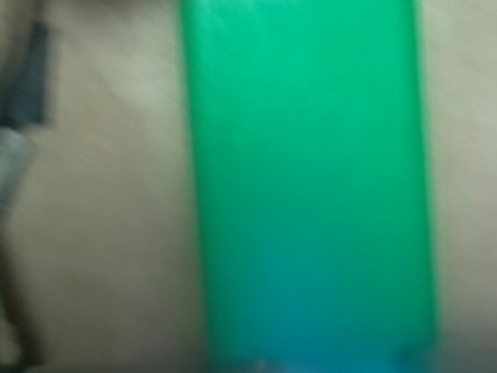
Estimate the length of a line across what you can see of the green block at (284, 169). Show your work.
Actual span ~ 2.7 cm
Opposite edges: (197, 175), (425, 160)
Apparent span = sqrt((425 - 197)**2 + (175 - 160)**2) = 228 px
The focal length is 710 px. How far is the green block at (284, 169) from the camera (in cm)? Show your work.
Distance from the camera = focal length * actual span / apparent span = 710 * 2.7 / 228 = 8.4 cm
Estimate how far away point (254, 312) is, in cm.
8.3
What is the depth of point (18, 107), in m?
0.094
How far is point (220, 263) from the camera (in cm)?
8.3
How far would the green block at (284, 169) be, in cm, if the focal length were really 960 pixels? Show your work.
Distance from the camera = focal length * actual span / apparent span = 960 * 2.7 / 228 = 11.4 cm
